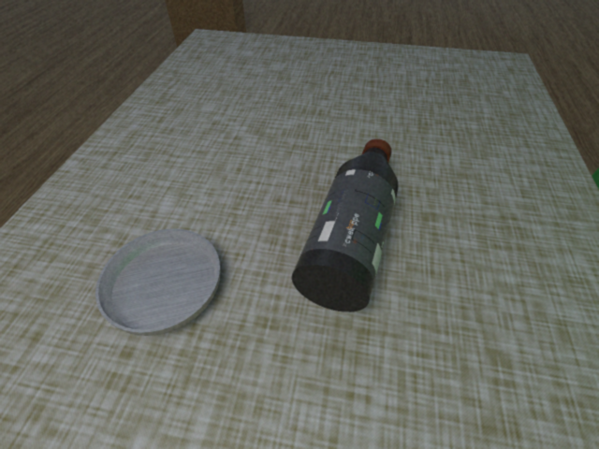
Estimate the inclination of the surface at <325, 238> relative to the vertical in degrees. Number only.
66
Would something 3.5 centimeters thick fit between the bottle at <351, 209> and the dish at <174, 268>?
Yes
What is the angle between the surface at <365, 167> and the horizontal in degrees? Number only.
4
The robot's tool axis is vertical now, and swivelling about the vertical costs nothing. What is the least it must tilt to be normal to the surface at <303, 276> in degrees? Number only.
90
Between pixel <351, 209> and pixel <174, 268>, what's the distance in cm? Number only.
16.6
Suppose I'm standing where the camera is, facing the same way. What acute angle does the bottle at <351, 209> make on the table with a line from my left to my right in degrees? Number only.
70
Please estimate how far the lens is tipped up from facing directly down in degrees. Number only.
40
